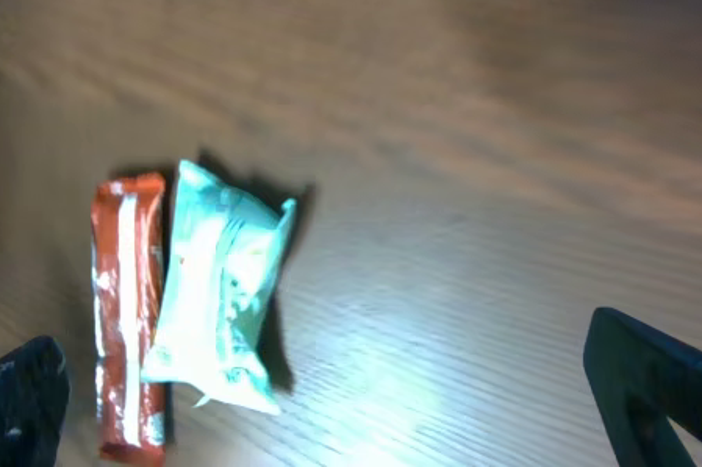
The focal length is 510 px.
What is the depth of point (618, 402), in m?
0.082
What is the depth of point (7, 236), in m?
0.356
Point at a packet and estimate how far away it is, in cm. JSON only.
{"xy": [230, 233], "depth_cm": 24.9}
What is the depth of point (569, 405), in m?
0.228
